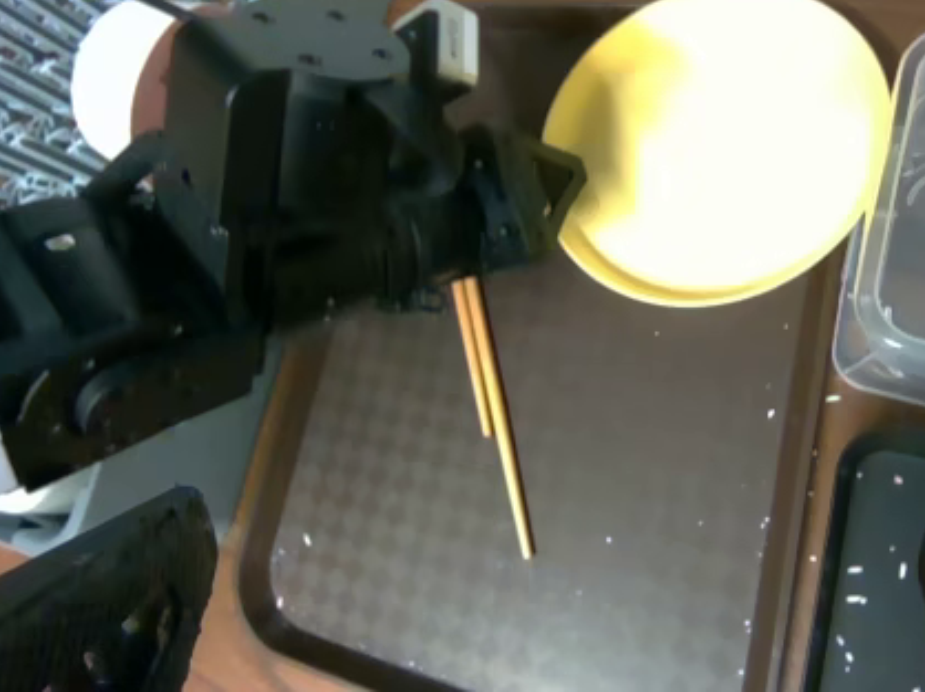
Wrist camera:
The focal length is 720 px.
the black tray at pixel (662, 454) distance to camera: 37 centimetres.
